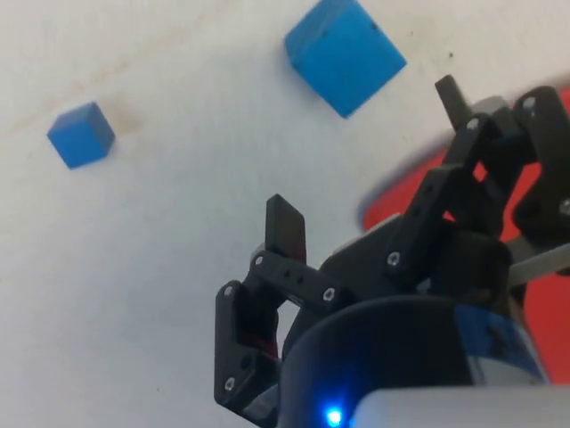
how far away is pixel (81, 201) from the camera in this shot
It's 41.3 centimeters away.
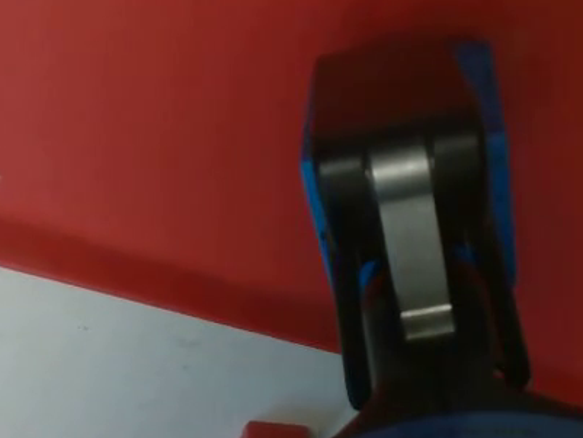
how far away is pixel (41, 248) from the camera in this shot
It's 30.3 centimeters away.
